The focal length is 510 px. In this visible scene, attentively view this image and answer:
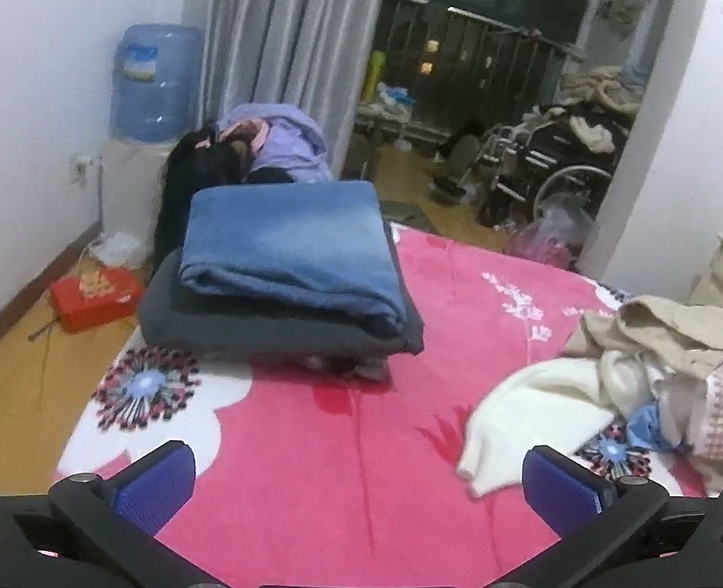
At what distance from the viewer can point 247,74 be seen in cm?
158.0

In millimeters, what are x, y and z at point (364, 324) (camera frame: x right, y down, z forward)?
(3, 33, 553)

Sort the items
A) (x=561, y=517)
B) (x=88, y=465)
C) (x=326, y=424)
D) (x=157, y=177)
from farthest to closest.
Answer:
(x=157, y=177) → (x=326, y=424) → (x=88, y=465) → (x=561, y=517)

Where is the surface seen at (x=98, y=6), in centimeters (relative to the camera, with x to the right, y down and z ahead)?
(-73.8, -83.2, 115.9)

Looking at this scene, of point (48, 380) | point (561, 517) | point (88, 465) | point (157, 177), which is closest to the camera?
point (561, 517)

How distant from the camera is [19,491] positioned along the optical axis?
0.805m

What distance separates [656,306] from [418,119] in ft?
9.410

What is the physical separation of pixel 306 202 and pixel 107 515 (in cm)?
59.8

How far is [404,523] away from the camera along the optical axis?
439 millimetres

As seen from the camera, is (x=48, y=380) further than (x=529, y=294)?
Yes

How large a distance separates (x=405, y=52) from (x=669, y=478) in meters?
3.091

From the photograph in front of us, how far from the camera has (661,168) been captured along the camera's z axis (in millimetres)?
1672

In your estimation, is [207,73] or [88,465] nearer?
[88,465]

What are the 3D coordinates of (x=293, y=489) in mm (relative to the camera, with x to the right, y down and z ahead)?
(-63, 178, 446)

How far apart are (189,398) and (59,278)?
115.7cm

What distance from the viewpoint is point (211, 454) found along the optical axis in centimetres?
45.6

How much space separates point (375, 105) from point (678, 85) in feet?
4.089

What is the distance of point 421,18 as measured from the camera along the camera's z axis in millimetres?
2943

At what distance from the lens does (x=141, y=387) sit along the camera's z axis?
0.518m

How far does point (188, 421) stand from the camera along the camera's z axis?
0.485 metres

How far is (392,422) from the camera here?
0.550 m

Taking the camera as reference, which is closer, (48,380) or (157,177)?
(48,380)

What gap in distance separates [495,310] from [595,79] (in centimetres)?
184.4
